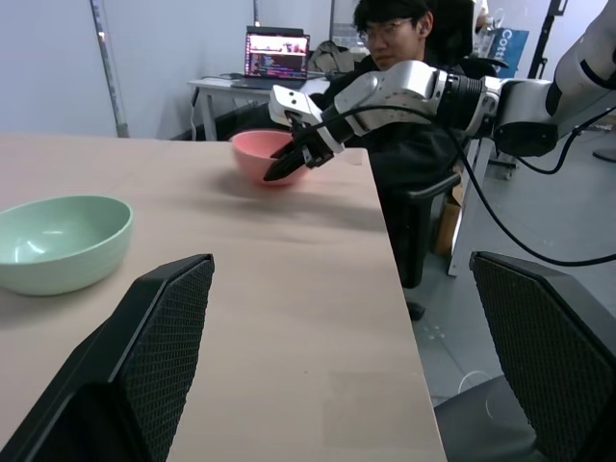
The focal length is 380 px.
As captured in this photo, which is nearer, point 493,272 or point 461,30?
point 493,272

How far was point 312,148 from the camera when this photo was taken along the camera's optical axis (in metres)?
0.484

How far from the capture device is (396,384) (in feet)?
0.874

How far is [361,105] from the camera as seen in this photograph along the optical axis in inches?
17.34

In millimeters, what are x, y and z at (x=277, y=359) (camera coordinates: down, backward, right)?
(95, -282, -23)

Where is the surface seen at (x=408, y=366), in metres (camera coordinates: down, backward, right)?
(0.100, -0.282, 0.075)

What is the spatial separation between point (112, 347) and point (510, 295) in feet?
0.262

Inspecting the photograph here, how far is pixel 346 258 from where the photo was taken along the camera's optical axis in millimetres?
401

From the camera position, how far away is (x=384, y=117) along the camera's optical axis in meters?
0.443

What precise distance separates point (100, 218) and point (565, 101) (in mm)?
479

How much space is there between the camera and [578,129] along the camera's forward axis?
37.9 centimetres

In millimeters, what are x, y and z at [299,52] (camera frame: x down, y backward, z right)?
(-760, -1588, -35)

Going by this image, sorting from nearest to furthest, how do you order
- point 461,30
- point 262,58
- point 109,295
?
point 109,295
point 461,30
point 262,58

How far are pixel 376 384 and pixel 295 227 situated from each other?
23.0cm

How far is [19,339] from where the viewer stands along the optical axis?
289 millimetres

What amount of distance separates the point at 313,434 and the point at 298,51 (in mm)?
1621

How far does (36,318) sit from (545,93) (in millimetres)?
515

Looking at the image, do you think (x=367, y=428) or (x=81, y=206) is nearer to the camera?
(x=367, y=428)

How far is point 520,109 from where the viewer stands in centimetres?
38.8

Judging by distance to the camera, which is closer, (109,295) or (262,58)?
(109,295)

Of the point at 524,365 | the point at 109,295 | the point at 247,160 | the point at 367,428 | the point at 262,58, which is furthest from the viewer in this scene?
the point at 262,58

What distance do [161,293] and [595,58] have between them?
0.394 m

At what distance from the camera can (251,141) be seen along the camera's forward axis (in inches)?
24.34
